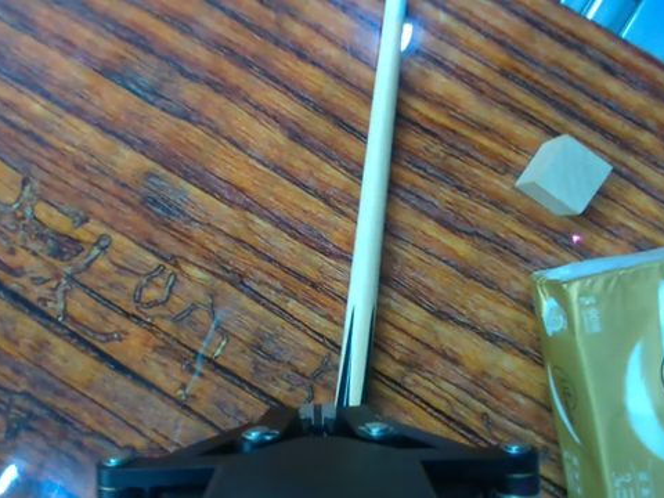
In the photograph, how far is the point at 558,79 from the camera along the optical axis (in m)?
0.352

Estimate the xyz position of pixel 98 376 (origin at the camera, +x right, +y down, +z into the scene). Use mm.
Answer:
(-127, 70, 342)

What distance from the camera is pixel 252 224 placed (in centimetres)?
34.4

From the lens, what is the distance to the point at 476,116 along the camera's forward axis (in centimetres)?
35.0

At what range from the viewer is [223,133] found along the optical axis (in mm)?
342

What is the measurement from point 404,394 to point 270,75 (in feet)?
0.632

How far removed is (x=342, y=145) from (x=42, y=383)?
8.21 inches

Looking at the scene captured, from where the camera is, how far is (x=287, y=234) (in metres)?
0.346

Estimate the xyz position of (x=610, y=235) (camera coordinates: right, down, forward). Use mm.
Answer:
(158, -7, 356)

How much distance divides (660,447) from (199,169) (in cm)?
27.0

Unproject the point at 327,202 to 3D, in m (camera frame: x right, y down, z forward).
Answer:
(-0.003, -0.026, 0.346)

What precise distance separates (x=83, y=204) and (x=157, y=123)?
0.193 feet

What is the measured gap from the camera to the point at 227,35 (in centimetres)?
34.0

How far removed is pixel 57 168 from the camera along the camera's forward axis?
0.337 meters

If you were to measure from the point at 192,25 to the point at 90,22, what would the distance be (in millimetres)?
54

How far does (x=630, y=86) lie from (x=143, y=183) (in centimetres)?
27.7

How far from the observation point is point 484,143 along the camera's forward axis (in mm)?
350

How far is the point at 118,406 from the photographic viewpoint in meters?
0.343
